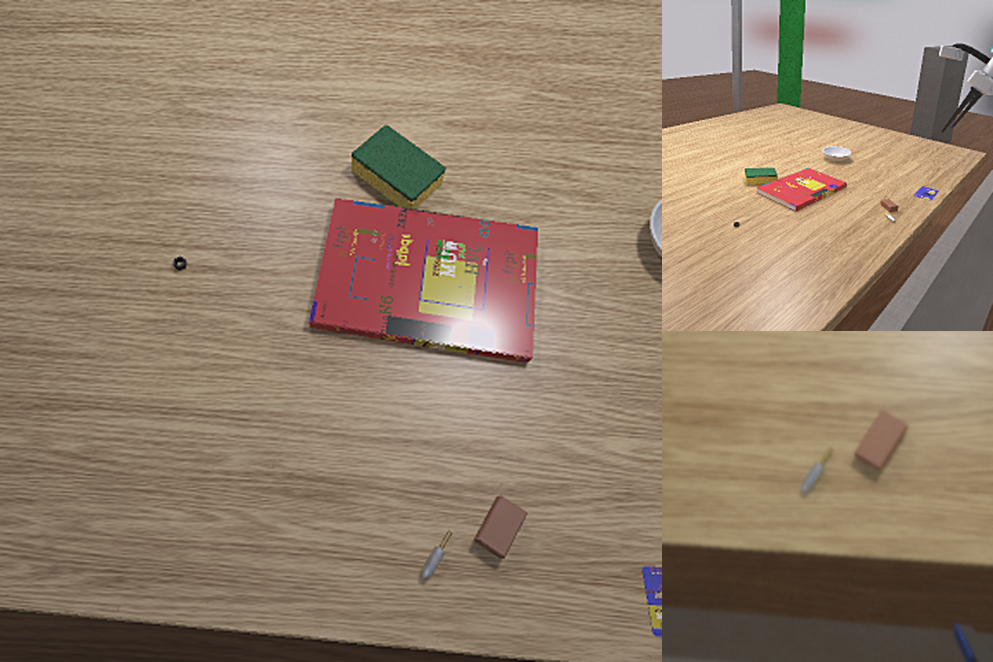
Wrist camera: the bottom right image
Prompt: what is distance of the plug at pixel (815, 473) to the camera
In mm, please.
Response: 408 mm

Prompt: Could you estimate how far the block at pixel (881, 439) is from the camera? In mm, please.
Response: 397 mm

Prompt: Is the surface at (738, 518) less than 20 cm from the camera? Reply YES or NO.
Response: NO

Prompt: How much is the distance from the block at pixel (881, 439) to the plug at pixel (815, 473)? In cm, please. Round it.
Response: 6 cm

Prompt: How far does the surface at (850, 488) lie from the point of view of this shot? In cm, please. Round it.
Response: 41 cm

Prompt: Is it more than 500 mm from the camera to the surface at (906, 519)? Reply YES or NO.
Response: NO

